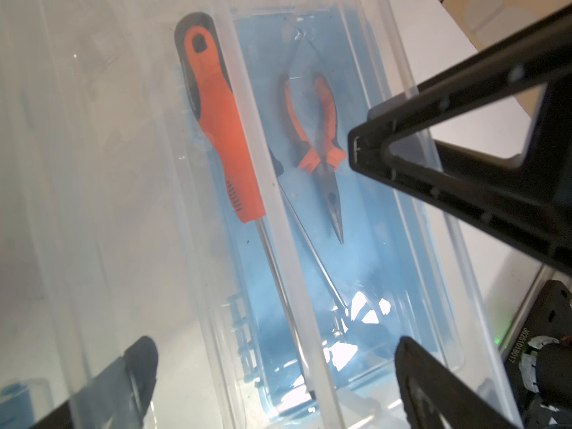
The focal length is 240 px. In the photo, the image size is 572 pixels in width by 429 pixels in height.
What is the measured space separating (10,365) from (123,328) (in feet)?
0.249

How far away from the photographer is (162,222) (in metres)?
0.206

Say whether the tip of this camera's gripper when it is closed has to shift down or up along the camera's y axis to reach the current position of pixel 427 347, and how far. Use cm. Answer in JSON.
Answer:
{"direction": "down", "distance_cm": 8.7}

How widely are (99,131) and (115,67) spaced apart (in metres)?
0.058

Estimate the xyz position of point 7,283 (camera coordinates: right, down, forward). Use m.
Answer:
(-0.210, 0.049, 0.171)

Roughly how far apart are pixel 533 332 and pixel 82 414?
16.62 inches

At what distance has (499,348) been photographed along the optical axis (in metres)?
0.289

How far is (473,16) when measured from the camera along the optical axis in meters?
0.358

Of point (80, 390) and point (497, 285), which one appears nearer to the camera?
point (80, 390)

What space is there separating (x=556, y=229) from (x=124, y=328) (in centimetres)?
26.1

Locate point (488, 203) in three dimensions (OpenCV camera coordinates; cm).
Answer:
(8.0, -0.4, 9.9)

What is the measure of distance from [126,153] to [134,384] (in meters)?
0.186

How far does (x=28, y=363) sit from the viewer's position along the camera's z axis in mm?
170

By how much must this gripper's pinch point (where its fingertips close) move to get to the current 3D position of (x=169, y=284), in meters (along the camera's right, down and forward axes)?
(-0.096, 0.006, 0.107)

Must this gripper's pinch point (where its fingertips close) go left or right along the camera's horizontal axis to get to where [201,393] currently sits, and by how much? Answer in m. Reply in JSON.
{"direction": "left", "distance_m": 0.068}

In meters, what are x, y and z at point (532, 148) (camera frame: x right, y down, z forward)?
(0.085, -0.021, 0.087)

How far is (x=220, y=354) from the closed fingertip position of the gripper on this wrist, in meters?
0.140

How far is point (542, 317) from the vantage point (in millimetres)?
298

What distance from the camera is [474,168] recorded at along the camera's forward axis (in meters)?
0.105

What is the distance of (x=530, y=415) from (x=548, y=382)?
4.1cm

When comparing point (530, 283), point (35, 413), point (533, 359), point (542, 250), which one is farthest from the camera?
point (530, 283)

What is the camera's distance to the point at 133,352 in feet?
0.261

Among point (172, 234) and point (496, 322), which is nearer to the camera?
point (172, 234)

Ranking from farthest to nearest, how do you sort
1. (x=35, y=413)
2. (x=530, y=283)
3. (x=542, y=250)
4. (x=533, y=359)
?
(x=530, y=283) → (x=533, y=359) → (x=35, y=413) → (x=542, y=250)

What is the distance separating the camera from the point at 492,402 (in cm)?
27.7

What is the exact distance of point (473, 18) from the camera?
0.357 m

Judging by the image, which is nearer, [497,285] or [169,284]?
[169,284]
